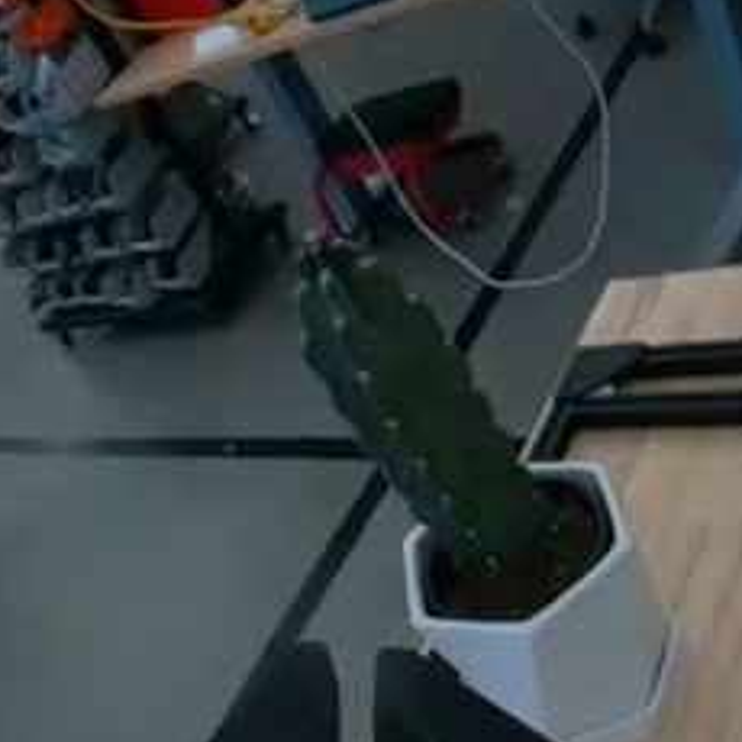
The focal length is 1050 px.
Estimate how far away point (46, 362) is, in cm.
401.1
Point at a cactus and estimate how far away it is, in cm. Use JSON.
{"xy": [388, 366], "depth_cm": 49.0}
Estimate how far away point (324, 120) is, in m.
3.14
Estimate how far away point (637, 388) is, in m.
0.84
